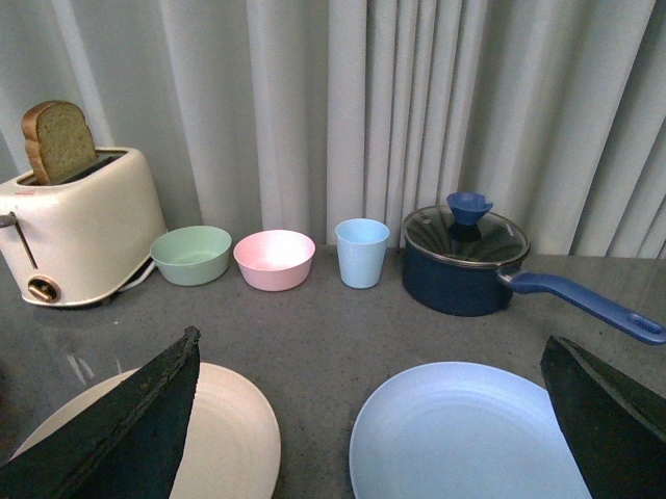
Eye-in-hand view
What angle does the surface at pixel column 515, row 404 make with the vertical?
65 degrees
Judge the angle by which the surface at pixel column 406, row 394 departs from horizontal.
30 degrees
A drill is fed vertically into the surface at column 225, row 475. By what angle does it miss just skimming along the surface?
86 degrees
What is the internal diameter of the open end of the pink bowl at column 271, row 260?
104 mm
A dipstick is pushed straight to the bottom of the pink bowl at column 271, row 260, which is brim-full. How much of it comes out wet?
39 mm
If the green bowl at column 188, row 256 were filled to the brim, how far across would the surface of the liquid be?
107 mm
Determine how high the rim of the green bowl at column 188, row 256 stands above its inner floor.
35 mm
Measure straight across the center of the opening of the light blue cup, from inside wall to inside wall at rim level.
71 mm
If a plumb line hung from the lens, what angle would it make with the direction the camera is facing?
59 degrees
